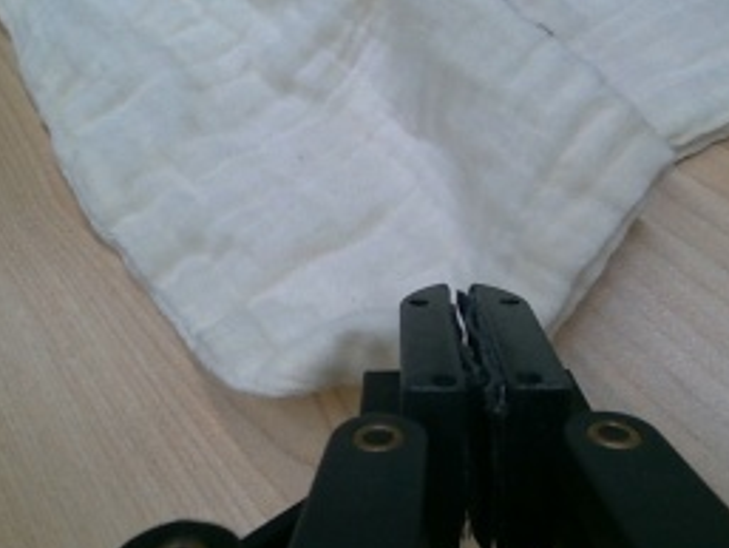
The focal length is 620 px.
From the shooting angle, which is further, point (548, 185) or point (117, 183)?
point (117, 183)

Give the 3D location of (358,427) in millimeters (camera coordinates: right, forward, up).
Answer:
(-1, 70, -18)

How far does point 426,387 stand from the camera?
0.074 metres

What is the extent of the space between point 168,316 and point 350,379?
5.3 cm

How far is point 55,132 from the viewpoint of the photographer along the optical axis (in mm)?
173

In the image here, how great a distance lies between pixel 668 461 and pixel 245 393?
0.301 feet

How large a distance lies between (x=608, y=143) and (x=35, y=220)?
139 mm

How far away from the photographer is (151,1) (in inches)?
7.41

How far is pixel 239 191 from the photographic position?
0.146m

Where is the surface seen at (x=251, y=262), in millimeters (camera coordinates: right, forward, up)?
(-24, 134, 2)

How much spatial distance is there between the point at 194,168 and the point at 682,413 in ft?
0.404

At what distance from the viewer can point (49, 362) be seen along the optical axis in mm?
146

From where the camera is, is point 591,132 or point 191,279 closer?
point 591,132

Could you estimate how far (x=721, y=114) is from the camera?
0.142 metres

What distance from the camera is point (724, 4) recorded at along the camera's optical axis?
0.155 metres

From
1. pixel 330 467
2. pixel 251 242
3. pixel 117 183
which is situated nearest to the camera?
pixel 330 467

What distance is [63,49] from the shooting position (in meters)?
0.184

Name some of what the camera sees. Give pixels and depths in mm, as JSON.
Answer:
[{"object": "cloth", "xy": [347, 166], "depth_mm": 146}]
